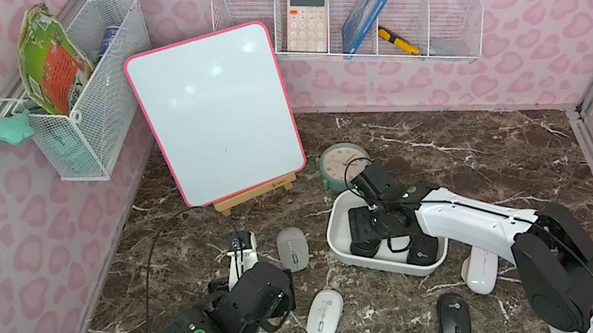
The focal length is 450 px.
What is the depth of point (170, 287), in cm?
91.8
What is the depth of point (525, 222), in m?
0.551
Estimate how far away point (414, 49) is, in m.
0.995
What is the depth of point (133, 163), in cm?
115.7
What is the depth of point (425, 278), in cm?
91.9
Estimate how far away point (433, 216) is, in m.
0.650
